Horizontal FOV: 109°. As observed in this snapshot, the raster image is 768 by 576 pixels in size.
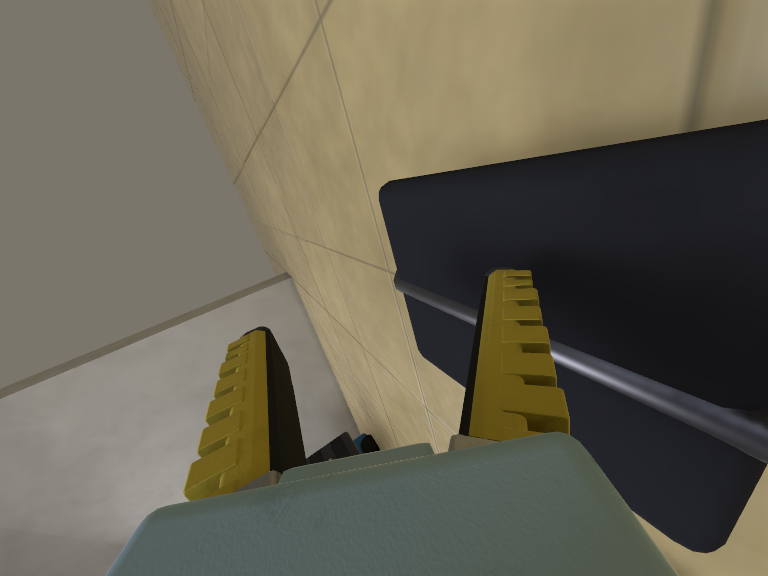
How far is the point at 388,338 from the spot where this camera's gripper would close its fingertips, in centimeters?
79.5

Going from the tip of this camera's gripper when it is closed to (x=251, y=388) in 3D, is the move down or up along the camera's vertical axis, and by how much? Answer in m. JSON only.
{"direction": "down", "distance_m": 0.017}

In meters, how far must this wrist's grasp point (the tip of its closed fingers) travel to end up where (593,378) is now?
0.12

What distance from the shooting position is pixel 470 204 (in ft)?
0.56

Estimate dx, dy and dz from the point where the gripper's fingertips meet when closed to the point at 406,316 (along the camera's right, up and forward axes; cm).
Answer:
(6.2, -5.8, 57.7)

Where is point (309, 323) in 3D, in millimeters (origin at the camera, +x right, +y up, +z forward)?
(-769, -366, 2805)

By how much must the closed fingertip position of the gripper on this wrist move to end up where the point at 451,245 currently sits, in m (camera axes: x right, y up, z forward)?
(0.053, 0.049, 0.065)

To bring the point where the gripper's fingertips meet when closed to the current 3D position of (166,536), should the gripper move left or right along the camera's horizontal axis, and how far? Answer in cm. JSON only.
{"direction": "left", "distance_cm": 3.4}

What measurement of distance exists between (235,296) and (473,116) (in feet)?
8.72

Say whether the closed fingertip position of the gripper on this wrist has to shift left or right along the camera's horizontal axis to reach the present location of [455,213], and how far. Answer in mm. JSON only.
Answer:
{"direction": "right", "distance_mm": 51}

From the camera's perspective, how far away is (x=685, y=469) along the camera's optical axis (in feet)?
0.43

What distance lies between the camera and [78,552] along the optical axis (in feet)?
7.46

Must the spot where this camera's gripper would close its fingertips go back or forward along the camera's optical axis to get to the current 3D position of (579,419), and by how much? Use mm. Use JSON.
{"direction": "forward", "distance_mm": 32}

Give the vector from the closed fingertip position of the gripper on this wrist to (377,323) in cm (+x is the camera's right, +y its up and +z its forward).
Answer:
(-2.1, -10.7, 81.3)

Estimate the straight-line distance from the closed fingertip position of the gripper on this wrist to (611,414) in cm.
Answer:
13.9

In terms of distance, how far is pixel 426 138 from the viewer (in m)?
0.39

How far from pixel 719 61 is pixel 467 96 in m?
0.20

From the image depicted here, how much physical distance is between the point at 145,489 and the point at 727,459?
143.79 inches

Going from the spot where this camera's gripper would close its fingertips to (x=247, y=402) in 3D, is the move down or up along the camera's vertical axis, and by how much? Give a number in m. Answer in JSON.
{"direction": "down", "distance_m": 0.019}

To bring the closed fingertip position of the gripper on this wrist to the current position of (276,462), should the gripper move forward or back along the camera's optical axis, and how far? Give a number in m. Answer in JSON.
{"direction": "back", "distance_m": 0.072}
